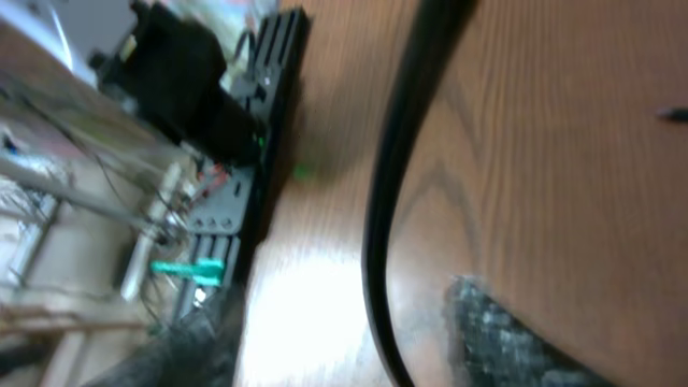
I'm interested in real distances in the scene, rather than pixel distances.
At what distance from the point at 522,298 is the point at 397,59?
10.14 inches

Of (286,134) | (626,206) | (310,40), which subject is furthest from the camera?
(310,40)

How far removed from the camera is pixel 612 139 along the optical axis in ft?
0.824

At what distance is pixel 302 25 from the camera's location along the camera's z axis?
1.475 feet

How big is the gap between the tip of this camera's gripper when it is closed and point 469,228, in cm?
19.8

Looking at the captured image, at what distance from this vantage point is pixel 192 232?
1.157ft

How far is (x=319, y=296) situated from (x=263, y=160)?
0.149 m

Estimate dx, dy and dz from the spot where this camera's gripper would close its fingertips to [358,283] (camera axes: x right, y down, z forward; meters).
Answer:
(0.015, 0.039, 0.190)

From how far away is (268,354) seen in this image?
0.957 feet

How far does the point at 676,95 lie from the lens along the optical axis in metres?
0.246

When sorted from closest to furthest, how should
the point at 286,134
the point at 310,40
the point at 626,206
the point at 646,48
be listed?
1. the point at 626,206
2. the point at 646,48
3. the point at 286,134
4. the point at 310,40

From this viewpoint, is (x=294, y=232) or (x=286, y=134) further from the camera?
(x=286, y=134)

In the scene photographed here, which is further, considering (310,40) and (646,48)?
(310,40)

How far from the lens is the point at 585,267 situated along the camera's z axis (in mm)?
227

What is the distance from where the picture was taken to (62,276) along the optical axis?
1.756 metres

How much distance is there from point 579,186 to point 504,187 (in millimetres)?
49

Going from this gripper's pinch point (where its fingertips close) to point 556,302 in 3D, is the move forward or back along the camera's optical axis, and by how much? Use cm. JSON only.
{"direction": "forward", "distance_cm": 13.0}

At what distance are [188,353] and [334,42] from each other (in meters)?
0.414

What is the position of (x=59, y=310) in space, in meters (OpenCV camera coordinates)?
(-1.351, 0.568, 1.660)

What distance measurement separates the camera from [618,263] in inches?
8.66

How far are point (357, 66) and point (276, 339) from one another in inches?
11.41

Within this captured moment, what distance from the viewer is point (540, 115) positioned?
280mm

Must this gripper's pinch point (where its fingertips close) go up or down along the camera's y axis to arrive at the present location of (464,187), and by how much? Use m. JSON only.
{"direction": "up", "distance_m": 0.038}

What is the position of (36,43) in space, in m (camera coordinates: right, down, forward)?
(-0.195, -0.095, 0.221)

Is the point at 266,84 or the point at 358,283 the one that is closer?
the point at 358,283

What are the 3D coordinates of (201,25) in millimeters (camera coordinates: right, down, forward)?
(-113, -136, 281)

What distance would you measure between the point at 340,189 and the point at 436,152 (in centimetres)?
9.4
